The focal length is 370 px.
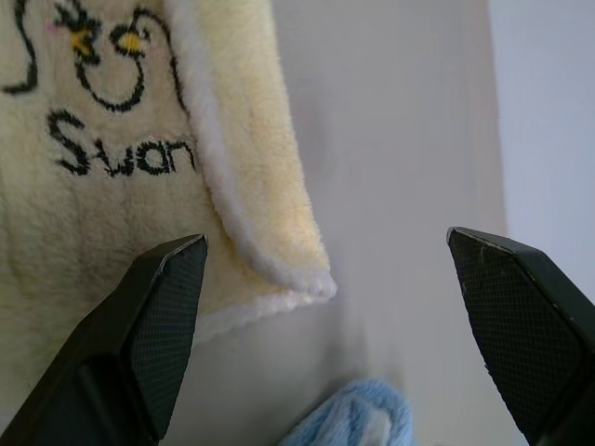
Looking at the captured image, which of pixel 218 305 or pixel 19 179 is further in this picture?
pixel 218 305

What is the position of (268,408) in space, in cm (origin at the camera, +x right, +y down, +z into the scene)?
(-0.8, 6.6, 12.9)

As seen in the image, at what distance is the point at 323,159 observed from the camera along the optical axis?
6.14 inches

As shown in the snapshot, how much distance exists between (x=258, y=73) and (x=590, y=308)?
11.0 centimetres

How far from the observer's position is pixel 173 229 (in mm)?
101

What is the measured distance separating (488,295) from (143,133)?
0.307 feet

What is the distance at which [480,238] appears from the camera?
0.088m

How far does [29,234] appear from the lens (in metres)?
0.077

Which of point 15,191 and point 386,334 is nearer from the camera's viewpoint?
point 15,191

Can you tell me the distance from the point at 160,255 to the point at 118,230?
2.2cm

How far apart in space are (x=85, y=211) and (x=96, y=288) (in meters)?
0.018

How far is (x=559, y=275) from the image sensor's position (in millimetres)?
70

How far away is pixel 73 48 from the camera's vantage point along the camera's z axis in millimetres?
85

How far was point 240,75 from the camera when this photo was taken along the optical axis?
11.8cm

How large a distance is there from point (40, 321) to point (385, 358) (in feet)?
0.525

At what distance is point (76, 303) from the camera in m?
0.083

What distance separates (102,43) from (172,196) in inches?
1.62

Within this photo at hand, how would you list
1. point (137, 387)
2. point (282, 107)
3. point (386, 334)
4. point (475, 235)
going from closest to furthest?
point (137, 387)
point (475, 235)
point (282, 107)
point (386, 334)

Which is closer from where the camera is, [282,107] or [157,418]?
[157,418]

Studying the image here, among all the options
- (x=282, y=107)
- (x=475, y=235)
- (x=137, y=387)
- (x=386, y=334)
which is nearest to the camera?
(x=137, y=387)

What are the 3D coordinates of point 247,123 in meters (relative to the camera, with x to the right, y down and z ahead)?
(-0.015, -0.033, 0.120)

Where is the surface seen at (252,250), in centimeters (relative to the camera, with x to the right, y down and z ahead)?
(-1.2, 0.8, 11.3)

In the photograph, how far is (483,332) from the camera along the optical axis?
8.3cm
